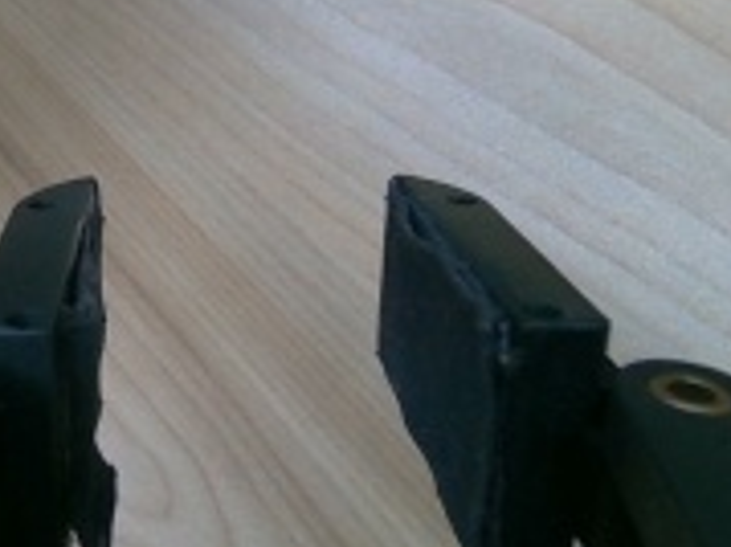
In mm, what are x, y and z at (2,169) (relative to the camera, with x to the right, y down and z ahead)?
(-79, -22, 183)

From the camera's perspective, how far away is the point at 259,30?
0.19m

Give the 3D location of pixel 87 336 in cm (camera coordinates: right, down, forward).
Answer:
(-2.5, 0.6, 7.8)

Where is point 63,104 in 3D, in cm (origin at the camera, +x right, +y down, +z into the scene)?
(-6.7, -3.7, 18.7)

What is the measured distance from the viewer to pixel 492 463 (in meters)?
0.08

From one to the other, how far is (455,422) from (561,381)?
13 millimetres

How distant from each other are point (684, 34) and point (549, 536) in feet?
0.41

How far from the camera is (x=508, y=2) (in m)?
0.19

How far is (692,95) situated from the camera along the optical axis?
177 mm

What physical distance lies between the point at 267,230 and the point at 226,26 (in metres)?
0.05

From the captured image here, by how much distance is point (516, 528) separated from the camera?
0.270 feet

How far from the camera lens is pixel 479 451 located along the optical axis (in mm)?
82

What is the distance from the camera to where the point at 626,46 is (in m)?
0.18

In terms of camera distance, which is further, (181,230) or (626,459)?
(181,230)

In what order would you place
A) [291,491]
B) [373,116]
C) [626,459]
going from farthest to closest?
[373,116], [291,491], [626,459]

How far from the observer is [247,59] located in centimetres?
18.7

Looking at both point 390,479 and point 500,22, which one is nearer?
point 390,479

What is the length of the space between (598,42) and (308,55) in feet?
0.18

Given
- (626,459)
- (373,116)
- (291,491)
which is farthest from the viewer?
(373,116)

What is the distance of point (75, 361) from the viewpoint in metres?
0.07

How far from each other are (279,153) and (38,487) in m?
0.12

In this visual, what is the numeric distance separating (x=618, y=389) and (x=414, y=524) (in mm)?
87
